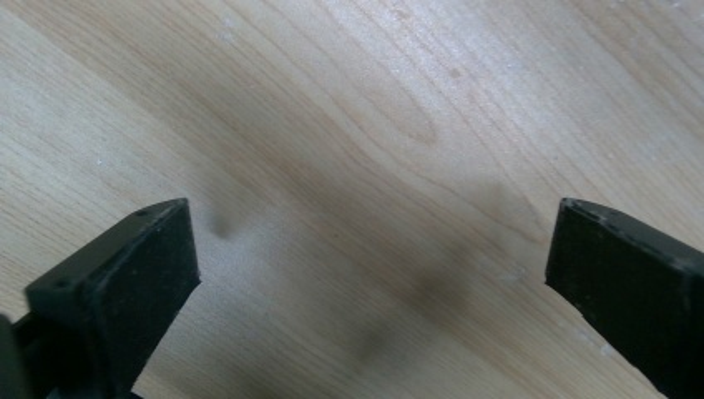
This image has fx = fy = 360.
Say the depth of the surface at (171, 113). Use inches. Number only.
4.0
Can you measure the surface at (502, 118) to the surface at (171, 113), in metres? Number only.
0.095
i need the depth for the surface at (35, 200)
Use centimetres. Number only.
10.7
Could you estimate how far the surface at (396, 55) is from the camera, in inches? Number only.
3.9
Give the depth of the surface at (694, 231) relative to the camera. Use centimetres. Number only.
11.4
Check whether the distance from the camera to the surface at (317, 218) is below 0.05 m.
no
